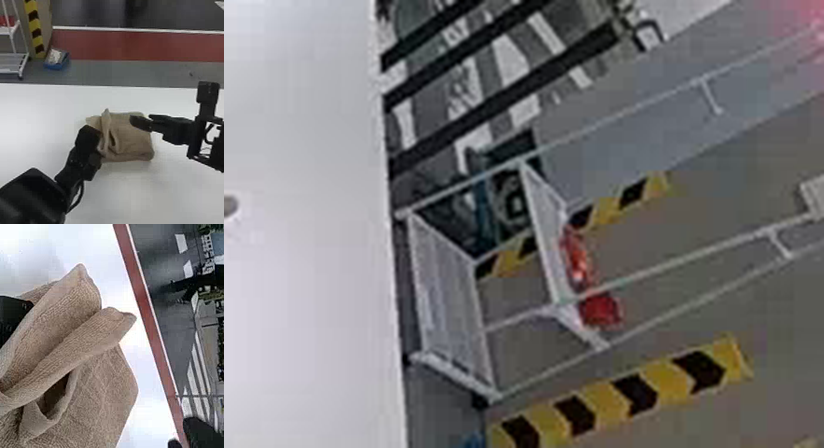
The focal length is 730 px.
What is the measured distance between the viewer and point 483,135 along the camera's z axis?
11.289 feet

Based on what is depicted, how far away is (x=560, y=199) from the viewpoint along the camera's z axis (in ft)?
7.894

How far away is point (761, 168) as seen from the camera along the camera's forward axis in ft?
7.424

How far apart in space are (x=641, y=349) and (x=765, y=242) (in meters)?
0.443

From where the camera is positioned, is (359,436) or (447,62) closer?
(359,436)

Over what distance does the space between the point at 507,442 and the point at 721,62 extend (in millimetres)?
1416

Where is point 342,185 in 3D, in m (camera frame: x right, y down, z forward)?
(-0.142, -0.030, 0.558)

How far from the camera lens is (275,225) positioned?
0.464 meters

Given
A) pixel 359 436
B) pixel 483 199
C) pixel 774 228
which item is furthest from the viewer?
pixel 483 199

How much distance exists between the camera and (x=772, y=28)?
99.13 inches

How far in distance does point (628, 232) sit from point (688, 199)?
20.4cm

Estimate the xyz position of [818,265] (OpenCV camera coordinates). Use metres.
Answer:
(0.743, 0.112, 2.022)

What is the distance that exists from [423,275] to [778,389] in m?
1.074

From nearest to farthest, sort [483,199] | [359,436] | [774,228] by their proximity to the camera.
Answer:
[359,436] < [774,228] < [483,199]

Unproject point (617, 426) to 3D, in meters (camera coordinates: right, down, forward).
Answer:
(0.276, 0.618, 2.259)

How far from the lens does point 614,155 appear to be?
255.0 cm

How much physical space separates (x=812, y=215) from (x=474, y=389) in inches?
41.67

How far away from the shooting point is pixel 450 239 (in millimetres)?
2628

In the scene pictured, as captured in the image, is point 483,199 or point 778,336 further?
point 483,199

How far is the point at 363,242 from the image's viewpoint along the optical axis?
0.544m

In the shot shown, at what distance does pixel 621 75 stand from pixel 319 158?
7.497 ft

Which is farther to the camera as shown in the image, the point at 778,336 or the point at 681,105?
the point at 681,105

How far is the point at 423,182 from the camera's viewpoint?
8.882 feet
